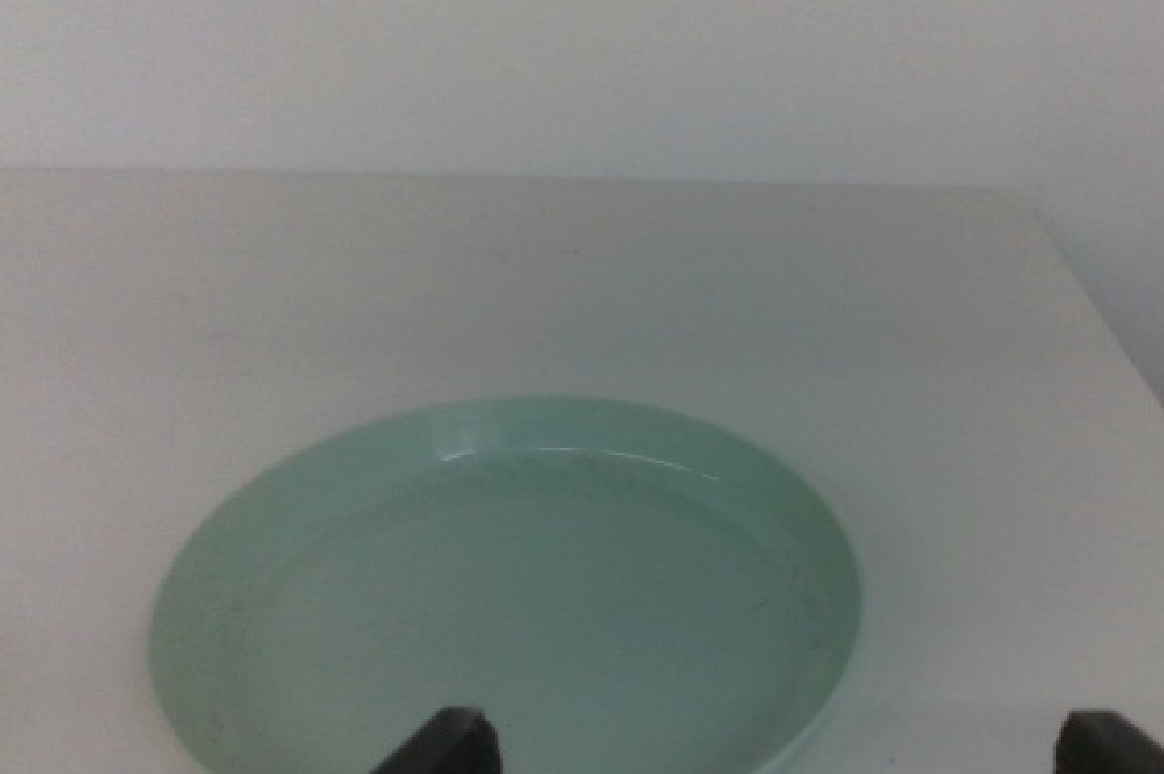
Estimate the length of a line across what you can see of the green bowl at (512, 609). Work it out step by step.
True size: about 18.8 cm
Edge pixels: (154, 625), (859, 625)
Size in pixels = 859 - 154 = 705 px
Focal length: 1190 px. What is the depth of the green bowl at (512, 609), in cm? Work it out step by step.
Depth = focal length * true size / size in pixels = 1190 * 18.8 / 705 = 31.7 cm
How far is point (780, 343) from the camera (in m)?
0.481
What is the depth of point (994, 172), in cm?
62.2
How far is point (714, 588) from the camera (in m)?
0.350
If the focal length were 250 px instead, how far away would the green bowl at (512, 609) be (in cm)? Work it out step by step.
Depth = focal length * true size / size in pixels = 250 * 18.8 / 705 = 6.7 cm
